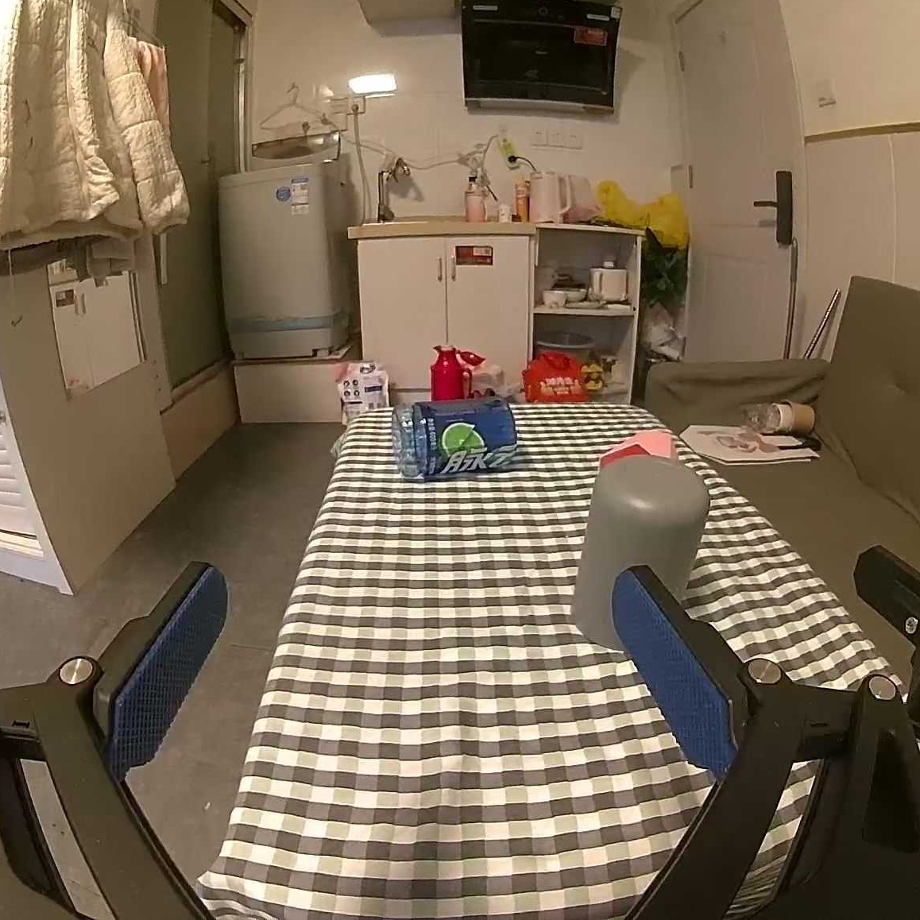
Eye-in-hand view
[INFO] true width of the blue bottle @ column 438, row 437: 0.070 m
[INFO] the blue bottle @ column 438, row 437 tip-to-tip length: 0.116 m
[INFO] depth of the blue bottle @ column 438, row 437: 0.440 m
